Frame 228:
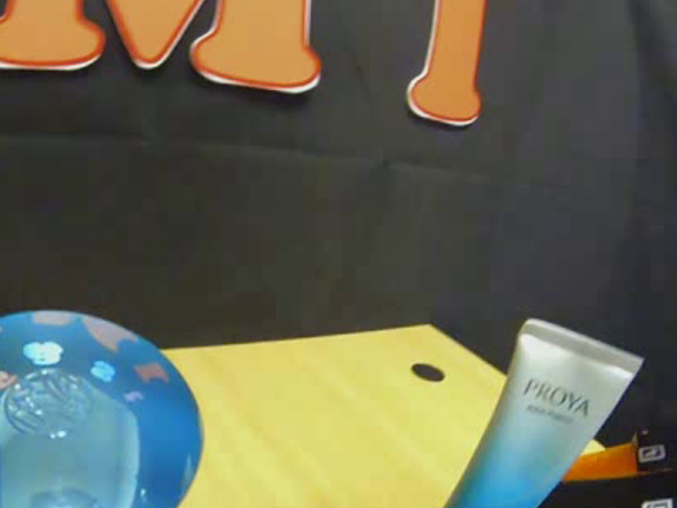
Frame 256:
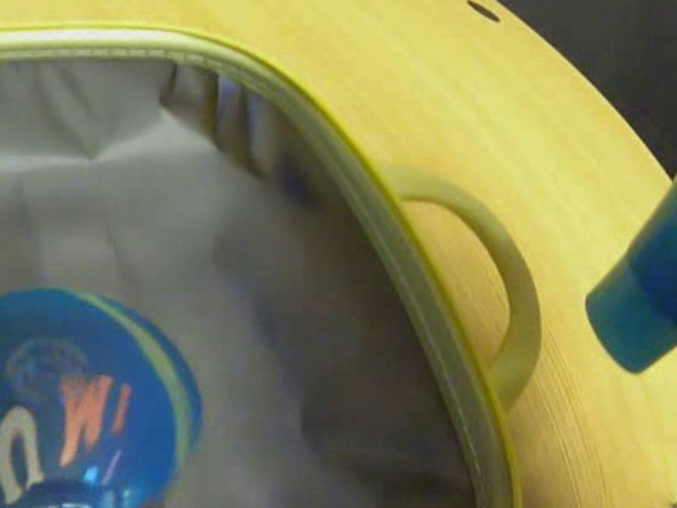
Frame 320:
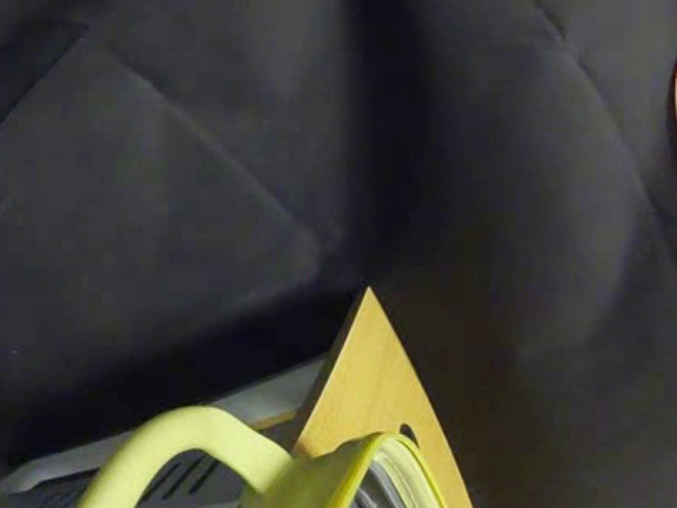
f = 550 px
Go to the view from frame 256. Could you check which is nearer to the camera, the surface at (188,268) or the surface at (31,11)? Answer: the surface at (188,268)
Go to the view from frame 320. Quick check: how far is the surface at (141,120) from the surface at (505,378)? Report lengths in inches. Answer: 20.2 in
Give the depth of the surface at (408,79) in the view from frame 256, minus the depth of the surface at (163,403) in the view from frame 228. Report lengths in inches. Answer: 16.8 in
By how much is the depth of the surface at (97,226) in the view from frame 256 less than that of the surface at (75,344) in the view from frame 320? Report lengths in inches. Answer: 14.6 in
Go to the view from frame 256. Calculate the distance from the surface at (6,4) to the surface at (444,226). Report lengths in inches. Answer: 15.2 in
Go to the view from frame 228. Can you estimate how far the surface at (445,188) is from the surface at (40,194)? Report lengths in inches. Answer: 24.4 in
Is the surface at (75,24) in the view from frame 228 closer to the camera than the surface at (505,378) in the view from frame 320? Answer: yes
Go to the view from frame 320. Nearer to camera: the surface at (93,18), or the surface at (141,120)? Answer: the surface at (93,18)
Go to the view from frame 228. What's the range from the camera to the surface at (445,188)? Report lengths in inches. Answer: 34.2 in
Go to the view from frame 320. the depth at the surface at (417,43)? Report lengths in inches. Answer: 19.6 in
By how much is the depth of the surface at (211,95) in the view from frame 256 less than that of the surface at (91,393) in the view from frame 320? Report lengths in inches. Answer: 14.8 in
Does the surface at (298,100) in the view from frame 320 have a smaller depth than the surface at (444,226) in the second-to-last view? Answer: no
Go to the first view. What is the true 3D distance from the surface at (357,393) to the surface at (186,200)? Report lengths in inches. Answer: 14.8 in
